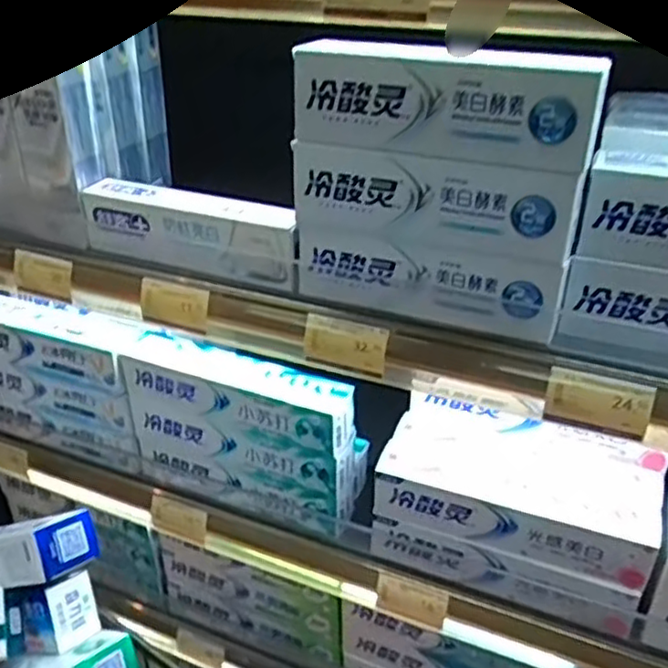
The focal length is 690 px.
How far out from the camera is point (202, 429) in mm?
669

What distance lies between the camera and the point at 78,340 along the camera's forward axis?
0.685 m

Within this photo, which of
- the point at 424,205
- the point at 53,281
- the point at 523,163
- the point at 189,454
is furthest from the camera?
the point at 189,454

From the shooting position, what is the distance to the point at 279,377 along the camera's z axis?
0.624m

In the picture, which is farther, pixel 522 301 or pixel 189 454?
pixel 189 454

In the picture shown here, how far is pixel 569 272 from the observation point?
1.503 ft

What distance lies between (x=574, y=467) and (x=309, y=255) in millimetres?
301

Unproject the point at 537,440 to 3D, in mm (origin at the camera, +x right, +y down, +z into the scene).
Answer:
(183, 96, 617)

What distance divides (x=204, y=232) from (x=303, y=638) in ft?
1.614

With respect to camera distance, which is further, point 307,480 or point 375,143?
point 307,480

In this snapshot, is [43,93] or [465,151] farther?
[43,93]

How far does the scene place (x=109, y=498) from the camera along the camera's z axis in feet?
2.551

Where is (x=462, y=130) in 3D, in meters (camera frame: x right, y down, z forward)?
(0.079, -0.125, 0.422)

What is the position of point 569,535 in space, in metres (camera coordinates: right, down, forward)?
(0.190, 0.162, 0.552)

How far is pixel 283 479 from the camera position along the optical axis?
2.161 feet

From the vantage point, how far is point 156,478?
0.733m

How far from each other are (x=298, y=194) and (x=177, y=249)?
134mm

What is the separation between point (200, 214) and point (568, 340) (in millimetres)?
296

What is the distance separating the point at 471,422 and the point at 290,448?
17.0 cm

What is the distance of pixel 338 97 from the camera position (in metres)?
0.447

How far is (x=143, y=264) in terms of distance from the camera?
592 mm

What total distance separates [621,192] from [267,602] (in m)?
0.586

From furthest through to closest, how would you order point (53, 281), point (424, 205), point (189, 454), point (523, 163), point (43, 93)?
point (189, 454) → point (53, 281) → point (43, 93) → point (424, 205) → point (523, 163)
